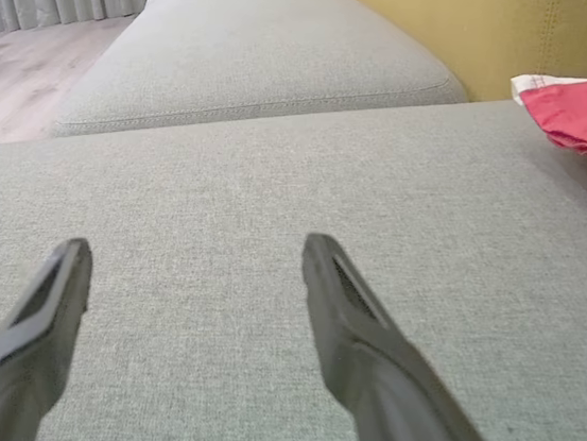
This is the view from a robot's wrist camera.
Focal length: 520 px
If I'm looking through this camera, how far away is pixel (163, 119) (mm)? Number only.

633

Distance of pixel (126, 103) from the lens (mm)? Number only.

646

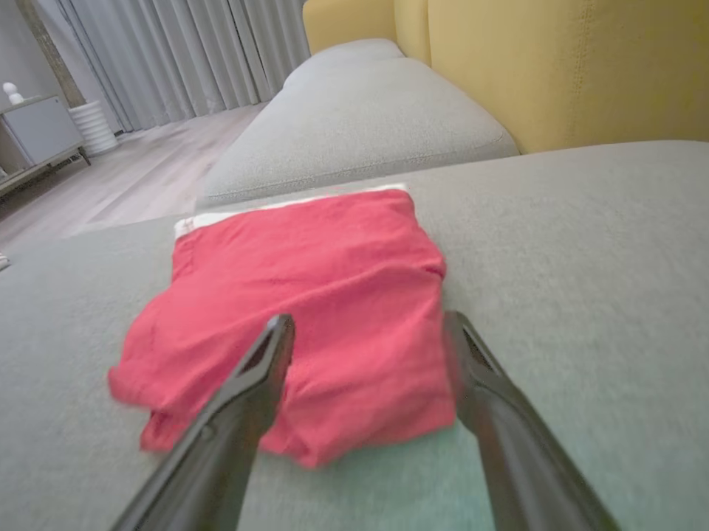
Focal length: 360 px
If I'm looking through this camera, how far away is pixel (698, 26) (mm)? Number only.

415

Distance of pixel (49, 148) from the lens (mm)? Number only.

2426

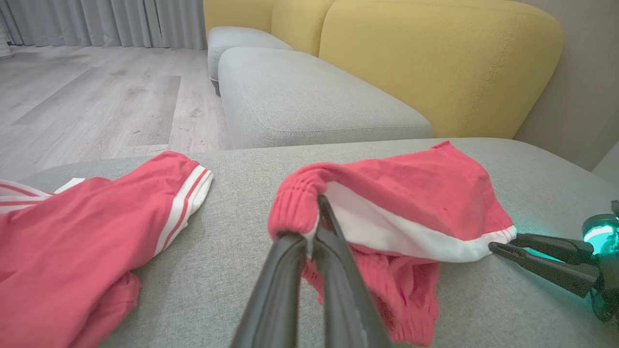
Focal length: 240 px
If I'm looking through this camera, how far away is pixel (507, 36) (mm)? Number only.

572

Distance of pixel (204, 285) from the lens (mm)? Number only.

182

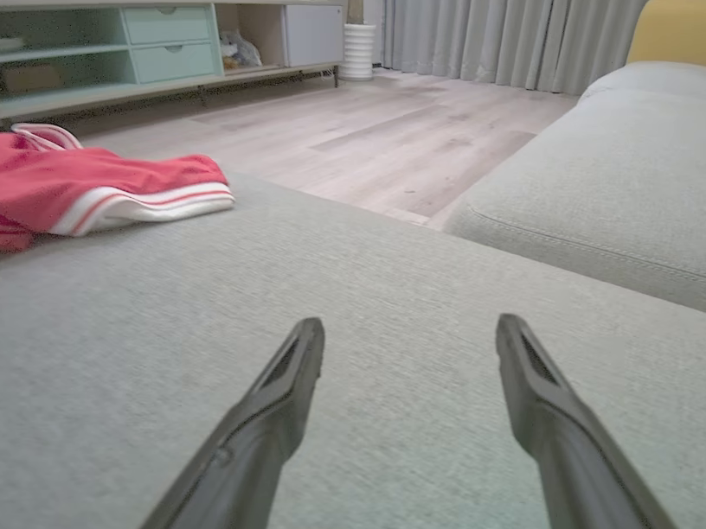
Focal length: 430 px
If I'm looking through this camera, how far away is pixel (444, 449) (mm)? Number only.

164

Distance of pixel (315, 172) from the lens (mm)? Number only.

1616

